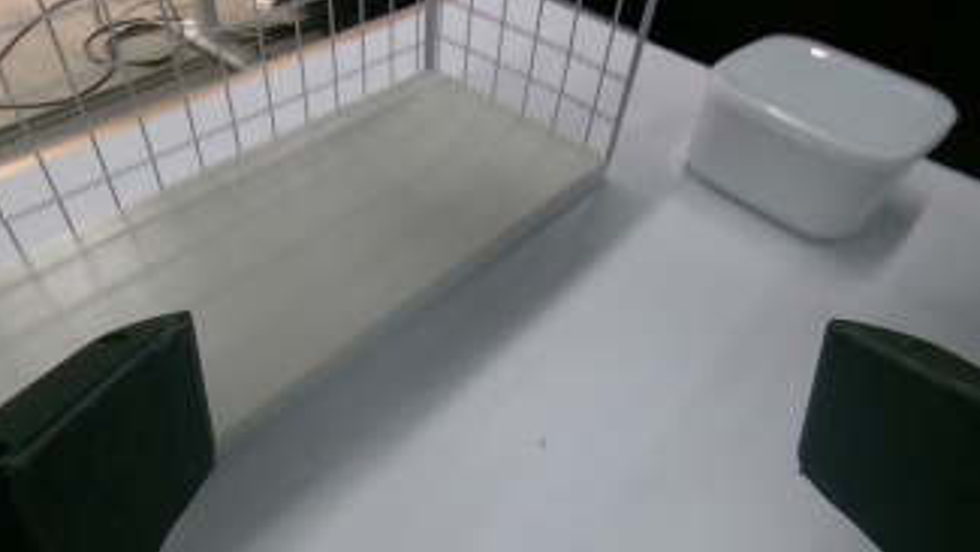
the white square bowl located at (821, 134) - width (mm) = 121
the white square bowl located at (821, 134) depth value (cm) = 35.9
